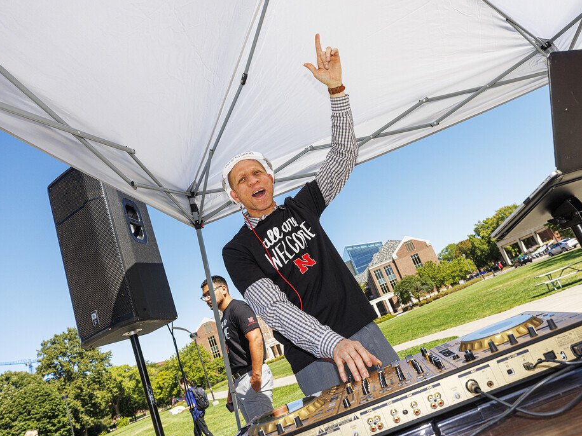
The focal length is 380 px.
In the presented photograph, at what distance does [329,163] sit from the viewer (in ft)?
6.85

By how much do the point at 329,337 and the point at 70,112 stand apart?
6.45 feet

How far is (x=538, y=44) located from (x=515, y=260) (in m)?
47.7

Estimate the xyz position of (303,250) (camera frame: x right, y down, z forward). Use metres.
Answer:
(0.06, 0.16, 1.83)

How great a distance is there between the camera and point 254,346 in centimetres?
366

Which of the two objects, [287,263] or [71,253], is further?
[71,253]

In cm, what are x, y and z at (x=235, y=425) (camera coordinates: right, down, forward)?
(-136, 511, 943)

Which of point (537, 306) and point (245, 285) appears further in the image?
point (537, 306)

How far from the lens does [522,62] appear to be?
313 centimetres

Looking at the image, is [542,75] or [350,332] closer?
[350,332]

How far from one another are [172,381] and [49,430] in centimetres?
1078

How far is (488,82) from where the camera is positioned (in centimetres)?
343

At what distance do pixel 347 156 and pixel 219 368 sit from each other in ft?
112

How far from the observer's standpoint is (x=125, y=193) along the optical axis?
3.00 metres

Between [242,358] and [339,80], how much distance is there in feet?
10.3

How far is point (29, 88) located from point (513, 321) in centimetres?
237

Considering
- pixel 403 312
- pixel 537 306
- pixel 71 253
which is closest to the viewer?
pixel 71 253

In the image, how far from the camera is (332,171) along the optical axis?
6.82ft

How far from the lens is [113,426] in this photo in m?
34.6

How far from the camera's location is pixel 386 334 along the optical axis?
17.2 meters

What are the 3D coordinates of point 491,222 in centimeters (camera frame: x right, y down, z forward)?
(2516, 50, 4621)

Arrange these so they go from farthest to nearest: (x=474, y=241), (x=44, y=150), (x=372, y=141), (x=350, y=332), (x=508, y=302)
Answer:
(x=474, y=241) > (x=508, y=302) > (x=372, y=141) > (x=44, y=150) > (x=350, y=332)

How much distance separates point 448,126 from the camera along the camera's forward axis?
12.4 ft
